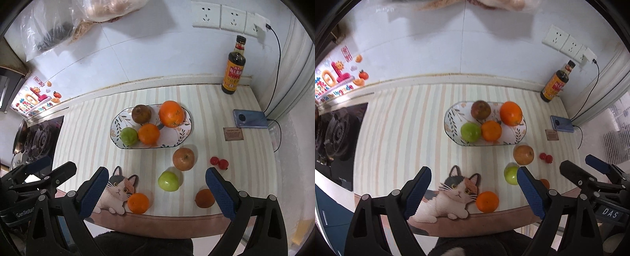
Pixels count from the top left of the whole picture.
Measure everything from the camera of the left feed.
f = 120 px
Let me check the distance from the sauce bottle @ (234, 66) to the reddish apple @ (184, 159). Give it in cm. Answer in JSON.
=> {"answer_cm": 33.7}
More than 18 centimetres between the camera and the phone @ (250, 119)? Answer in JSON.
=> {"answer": true}
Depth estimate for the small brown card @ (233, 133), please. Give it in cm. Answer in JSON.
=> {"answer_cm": 35.1}
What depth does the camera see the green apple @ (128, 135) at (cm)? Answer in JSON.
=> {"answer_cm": 35.9}
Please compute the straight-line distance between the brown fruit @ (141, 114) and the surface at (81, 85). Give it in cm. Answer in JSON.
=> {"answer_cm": 36.8}
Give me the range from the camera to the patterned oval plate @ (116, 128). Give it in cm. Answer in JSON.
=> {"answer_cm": 42.5}
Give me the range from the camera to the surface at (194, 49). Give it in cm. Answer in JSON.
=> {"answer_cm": 32.1}
